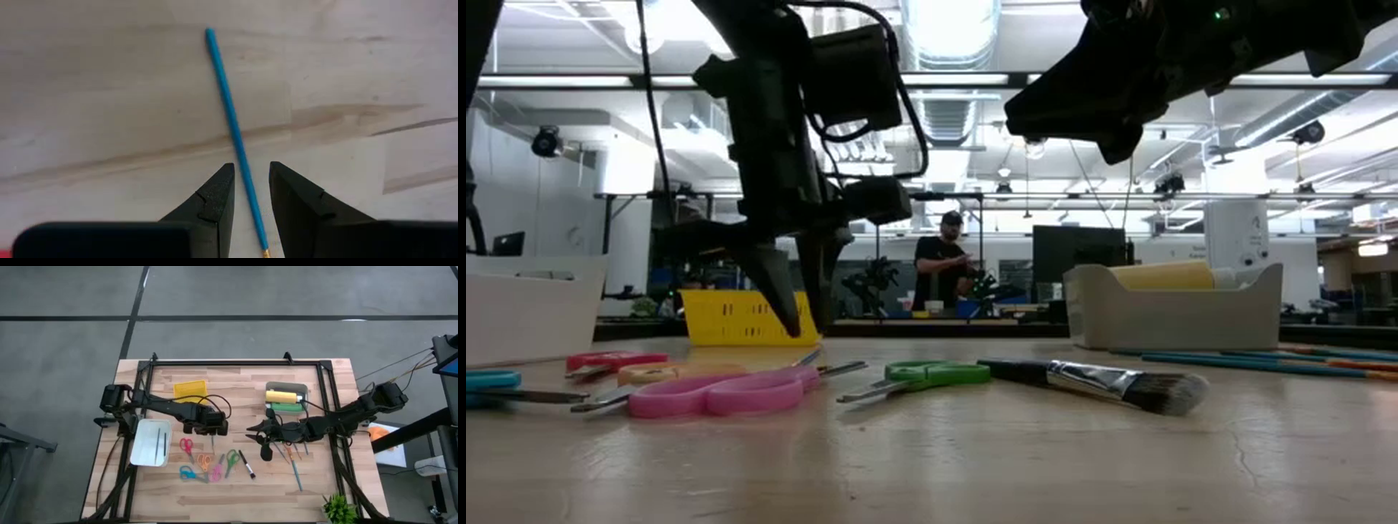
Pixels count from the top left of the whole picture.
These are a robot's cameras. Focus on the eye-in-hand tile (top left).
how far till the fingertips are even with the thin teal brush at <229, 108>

1.9 centimeters

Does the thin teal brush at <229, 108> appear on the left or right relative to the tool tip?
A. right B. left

B

